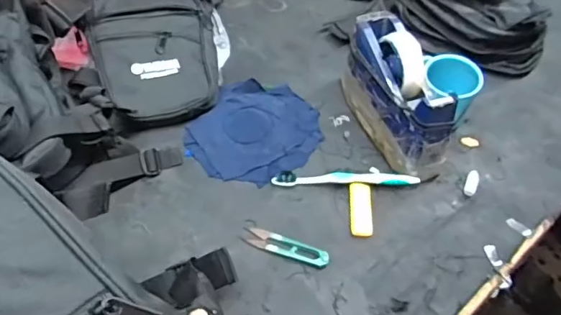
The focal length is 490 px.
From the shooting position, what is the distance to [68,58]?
2.410 ft

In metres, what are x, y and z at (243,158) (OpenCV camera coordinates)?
(-0.047, 0.001, 0.632)

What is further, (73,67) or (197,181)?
(73,67)

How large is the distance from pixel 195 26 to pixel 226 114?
14.6 centimetres

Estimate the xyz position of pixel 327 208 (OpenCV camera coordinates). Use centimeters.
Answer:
(5.8, 6.2, 60.2)

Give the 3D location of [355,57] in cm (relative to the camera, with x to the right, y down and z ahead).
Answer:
(10.1, -13.5, 66.2)

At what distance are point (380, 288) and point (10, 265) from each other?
0.380 m

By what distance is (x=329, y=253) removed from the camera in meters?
0.561

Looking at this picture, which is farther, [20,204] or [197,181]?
[197,181]

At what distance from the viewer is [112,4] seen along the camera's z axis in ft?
2.322

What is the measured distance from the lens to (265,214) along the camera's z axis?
1.940 ft

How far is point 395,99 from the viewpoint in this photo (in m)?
0.604

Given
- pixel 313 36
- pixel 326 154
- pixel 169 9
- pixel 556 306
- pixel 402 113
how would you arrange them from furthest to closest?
1. pixel 556 306
2. pixel 313 36
3. pixel 169 9
4. pixel 326 154
5. pixel 402 113

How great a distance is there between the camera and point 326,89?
2.398 feet

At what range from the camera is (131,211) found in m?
0.580

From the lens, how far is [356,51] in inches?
25.90

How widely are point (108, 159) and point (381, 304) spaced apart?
35.5 cm

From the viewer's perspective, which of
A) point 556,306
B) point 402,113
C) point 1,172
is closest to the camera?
point 1,172

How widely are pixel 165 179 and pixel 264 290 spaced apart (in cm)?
19.0

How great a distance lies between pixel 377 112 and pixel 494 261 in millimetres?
226

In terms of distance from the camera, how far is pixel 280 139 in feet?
2.149

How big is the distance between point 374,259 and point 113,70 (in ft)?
1.376

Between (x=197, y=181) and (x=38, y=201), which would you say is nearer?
(x=38, y=201)
